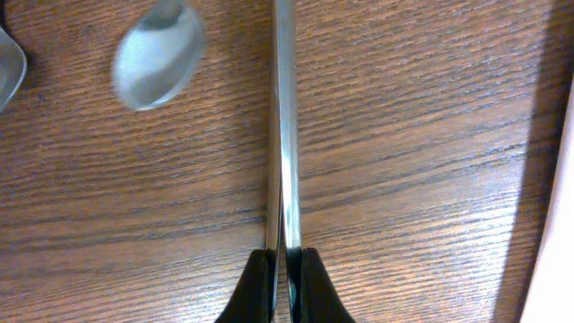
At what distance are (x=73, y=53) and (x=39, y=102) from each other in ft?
0.075

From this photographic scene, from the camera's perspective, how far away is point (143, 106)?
10.2 cm

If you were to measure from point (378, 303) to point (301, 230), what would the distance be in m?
0.038

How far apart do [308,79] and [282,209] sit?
0.146 ft

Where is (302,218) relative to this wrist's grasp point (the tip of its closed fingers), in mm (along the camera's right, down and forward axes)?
(6, -14, 6)

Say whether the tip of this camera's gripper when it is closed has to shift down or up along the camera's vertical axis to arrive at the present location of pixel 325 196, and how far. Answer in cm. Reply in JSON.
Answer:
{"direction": "up", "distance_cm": 2.2}

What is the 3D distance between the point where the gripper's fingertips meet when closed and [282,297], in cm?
2.0

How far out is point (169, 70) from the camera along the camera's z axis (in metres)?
0.099

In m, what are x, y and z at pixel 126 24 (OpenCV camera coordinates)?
(-0.056, -0.047, 0.099)

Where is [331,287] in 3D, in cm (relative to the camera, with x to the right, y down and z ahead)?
(1.0, 2.9, 6.8)

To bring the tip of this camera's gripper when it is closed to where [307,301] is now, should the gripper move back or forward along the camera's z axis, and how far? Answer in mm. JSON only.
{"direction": "back", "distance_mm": 32}

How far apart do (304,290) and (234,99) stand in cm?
6.4

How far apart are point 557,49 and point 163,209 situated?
138 mm

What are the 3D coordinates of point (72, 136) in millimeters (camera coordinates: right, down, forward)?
(-79, -9, 106)

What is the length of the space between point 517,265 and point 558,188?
1.10 inches

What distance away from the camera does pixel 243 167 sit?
0.332 ft

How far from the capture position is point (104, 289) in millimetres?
113

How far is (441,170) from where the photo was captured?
95 millimetres

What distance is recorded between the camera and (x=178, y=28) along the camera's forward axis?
9.7 cm

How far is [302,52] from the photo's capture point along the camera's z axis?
3.73 inches

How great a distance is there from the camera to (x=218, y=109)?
0.100 meters

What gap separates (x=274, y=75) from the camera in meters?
0.096
